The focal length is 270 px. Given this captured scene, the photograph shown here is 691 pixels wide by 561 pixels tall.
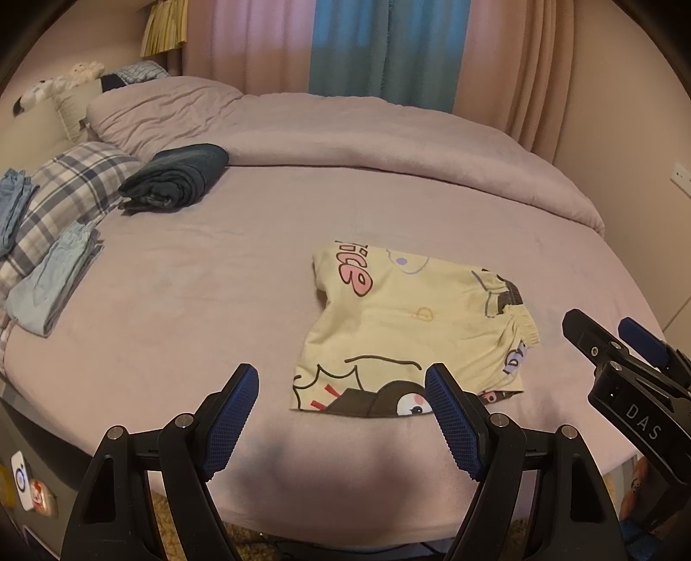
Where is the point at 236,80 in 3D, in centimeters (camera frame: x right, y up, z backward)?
(-54.5, 111.0, -97.4)

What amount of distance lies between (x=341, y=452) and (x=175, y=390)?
6.43 inches

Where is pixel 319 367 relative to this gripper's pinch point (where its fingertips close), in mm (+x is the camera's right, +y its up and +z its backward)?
(-20, -29, -104)

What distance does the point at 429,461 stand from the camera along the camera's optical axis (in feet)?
0.603

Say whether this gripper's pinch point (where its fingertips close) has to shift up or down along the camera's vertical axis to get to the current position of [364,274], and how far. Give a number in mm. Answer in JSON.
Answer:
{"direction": "up", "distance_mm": 57}

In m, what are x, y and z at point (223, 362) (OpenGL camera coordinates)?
(-0.113, -0.063, -0.233)

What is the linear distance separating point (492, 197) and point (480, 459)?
0.674m

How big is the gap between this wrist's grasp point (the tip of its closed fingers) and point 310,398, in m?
0.103

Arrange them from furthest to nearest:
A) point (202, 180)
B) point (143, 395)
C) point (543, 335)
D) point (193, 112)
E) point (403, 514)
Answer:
point (193, 112) → point (202, 180) → point (543, 335) → point (143, 395) → point (403, 514)

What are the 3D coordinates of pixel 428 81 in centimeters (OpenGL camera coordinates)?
(41.5, 103.4, -93.8)

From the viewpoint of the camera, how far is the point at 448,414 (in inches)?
3.49

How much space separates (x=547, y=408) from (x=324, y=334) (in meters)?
0.257

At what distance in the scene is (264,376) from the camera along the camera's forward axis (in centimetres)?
22.8

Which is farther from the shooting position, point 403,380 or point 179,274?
point 179,274

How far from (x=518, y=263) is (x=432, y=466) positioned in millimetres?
365

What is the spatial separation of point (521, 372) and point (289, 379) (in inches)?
9.77

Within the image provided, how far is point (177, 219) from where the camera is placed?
414mm

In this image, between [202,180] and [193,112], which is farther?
[193,112]

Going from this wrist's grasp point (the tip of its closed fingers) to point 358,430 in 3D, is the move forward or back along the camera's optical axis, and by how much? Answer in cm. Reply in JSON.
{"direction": "forward", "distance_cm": 7.0}

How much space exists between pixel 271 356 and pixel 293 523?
0.503 ft

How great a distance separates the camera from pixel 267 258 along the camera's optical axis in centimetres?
34.6

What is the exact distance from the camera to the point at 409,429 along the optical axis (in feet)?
0.667

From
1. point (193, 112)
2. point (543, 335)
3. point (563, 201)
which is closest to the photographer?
point (543, 335)

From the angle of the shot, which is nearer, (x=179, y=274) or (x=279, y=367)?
(x=279, y=367)

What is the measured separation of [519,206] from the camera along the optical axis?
1.850 ft

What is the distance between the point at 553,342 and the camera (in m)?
0.271

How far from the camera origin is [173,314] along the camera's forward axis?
269mm
